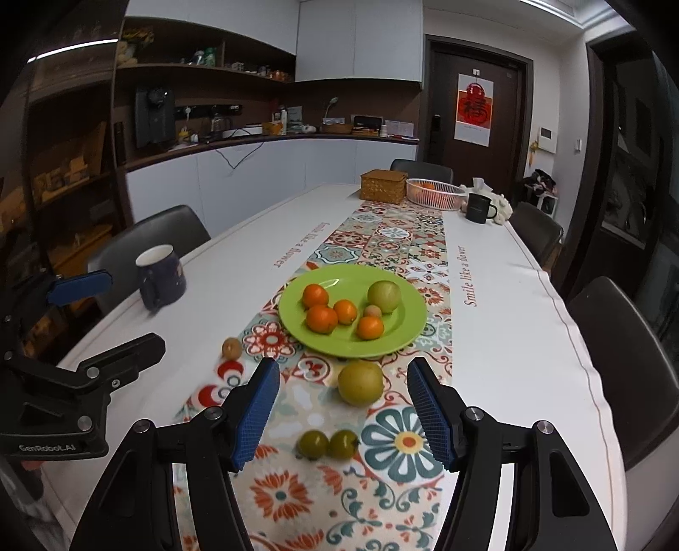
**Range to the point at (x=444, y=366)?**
31.4cm

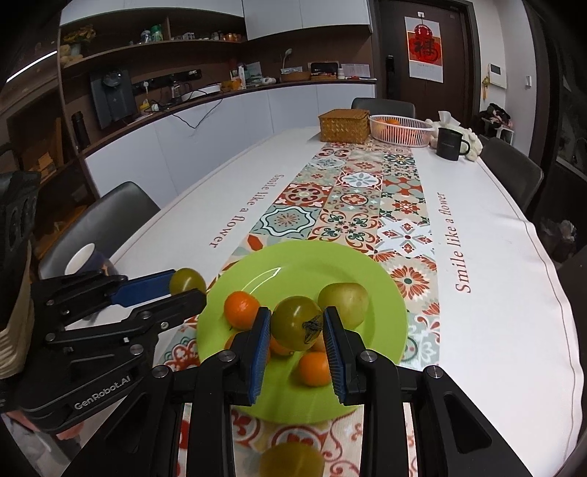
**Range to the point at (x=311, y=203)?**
41.8cm

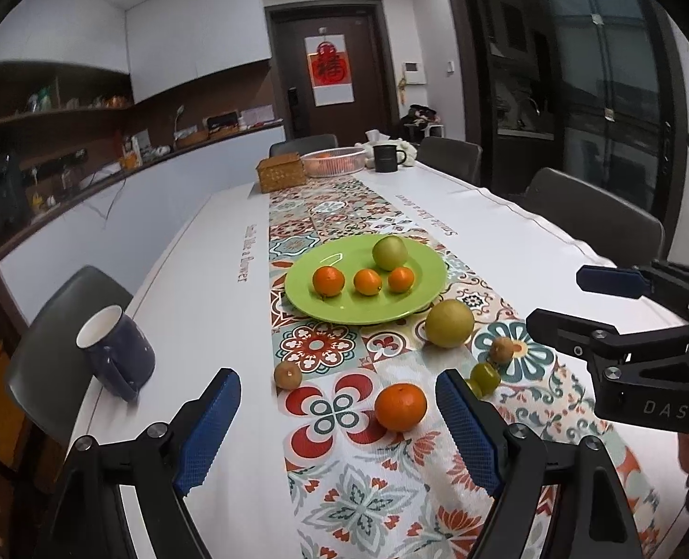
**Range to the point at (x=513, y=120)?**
222.6cm

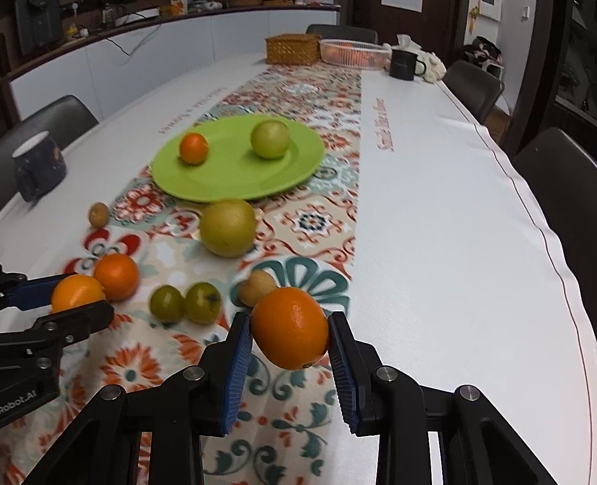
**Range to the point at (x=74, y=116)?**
47.8cm

